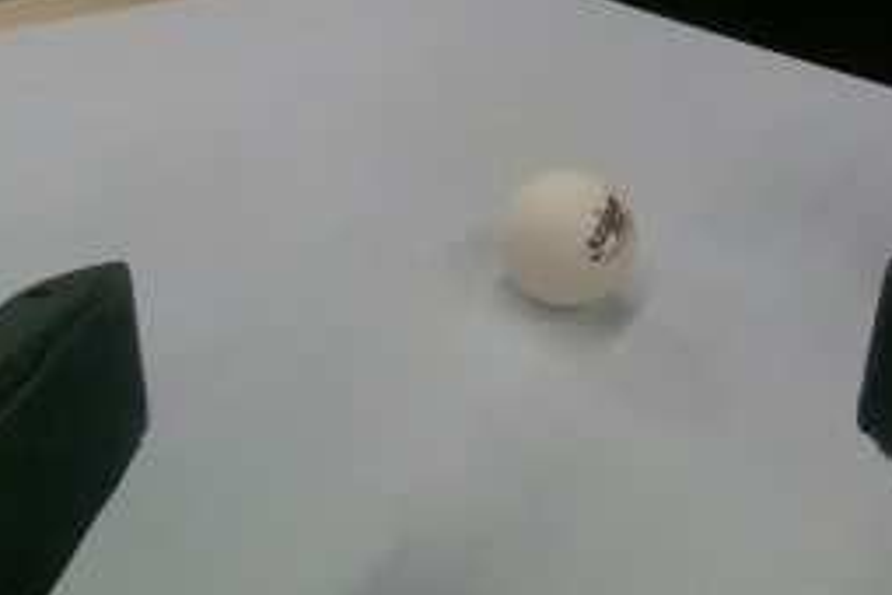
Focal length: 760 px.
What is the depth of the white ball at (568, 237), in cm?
21.1
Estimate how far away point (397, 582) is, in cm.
15.1
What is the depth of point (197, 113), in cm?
30.5
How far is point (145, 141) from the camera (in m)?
0.282
